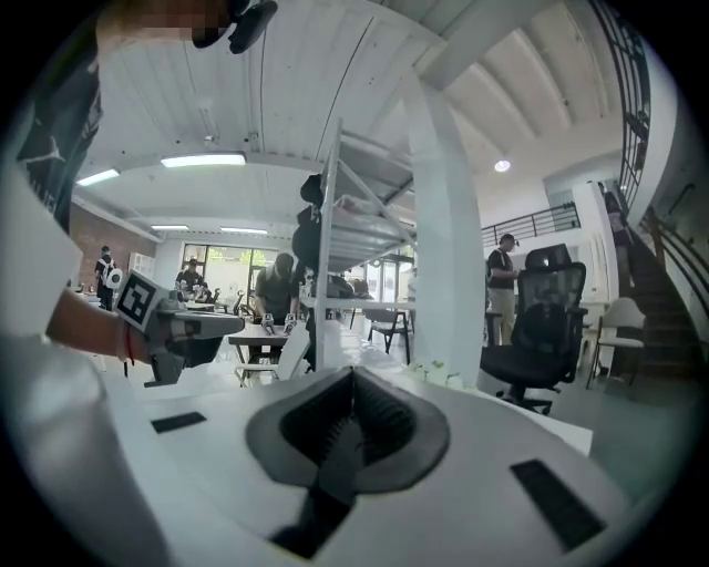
> Is it the case that point (419, 206) is closer to the camera than point (214, 340)?
a. Yes
b. No
b.
> How far into the scene is point (356, 203), counting from the camera?
a. 69.8 cm
b. 13.5 cm
c. 23.4 cm
d. 40.4 cm
a.
> With point (276, 171) as zero, what's the depth of point (215, 241)?
a. 166.9 cm
b. 234.4 cm
a.
> From this vantage point, how far off is point (404, 181)?
a. 67.0 cm
b. 149.4 cm
c. 100.0 cm
d. 44.9 cm
c.
> How far would I have to move to get from point (321, 154) to point (356, 203) in a straight line?
a. 178.8 cm
b. 348.6 cm
a.
> Can you estimate how far point (404, 181) is from point (419, 206)?
a. 40.4 cm
b. 22.8 cm
a.
